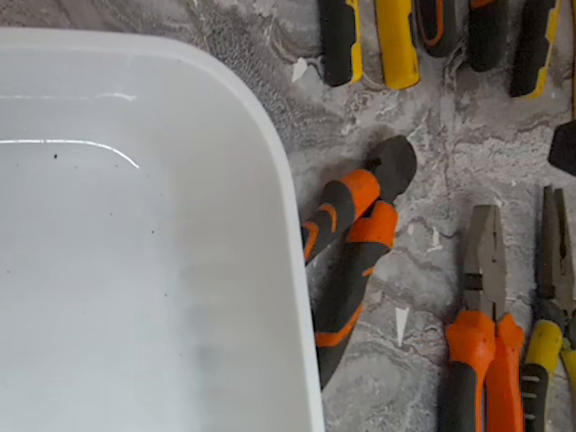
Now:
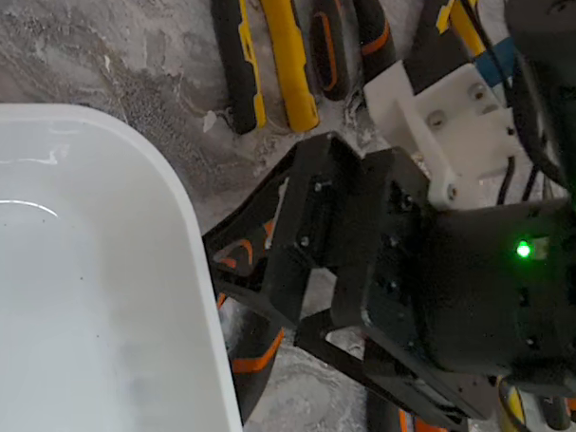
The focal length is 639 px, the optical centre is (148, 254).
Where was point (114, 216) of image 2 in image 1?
[195, 168]
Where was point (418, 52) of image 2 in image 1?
[530, 10]
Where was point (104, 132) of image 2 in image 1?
[199, 72]
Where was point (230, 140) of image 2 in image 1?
[319, 93]
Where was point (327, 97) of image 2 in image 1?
[428, 52]
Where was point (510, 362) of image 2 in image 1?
moved
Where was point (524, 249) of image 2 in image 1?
moved
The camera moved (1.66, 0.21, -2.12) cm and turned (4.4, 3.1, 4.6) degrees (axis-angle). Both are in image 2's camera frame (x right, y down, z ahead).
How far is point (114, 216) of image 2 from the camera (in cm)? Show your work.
Same point in image 1: (195, 168)
Lens distortion: small
Corrected for the turn = (195, 168) rotated by (-4.4, -3.1, -4.6) degrees = (155, 216)
Parallax in x = 155 - 114 = 41 px
Pixels from centre = 155 - 148 = 7 px
Depth = (focal length * move right - pixels from centre * move ahead) / parallax = (639 * 1.66 - 7 * (-2.12)) / 41 = (1060.74 - (-14.84)) / 41 = 1075.58 / 41 = 26.2 cm
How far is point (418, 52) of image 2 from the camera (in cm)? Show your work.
Same point in image 1: (530, 10)
Lens distortion: small, but non-square pixels can throw off triangulation
Depth ~ 41.4 cm
